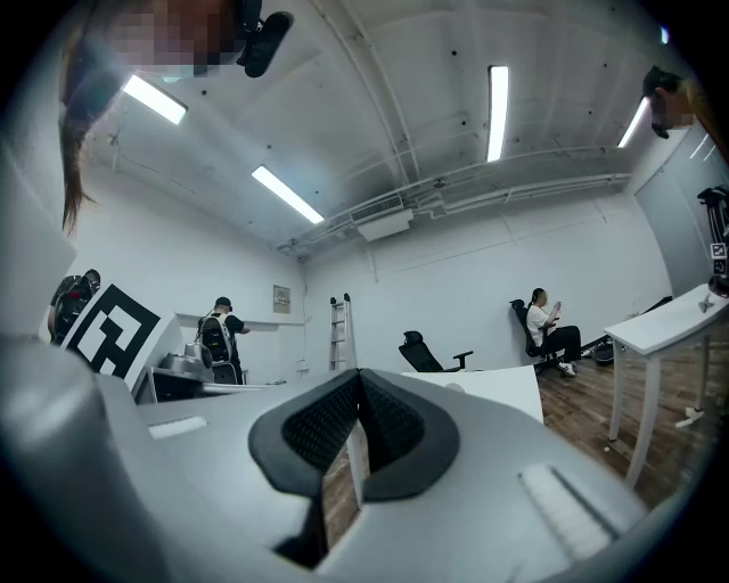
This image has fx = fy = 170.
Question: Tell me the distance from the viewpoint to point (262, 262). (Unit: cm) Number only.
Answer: 287.5

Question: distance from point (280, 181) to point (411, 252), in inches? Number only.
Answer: 88.6

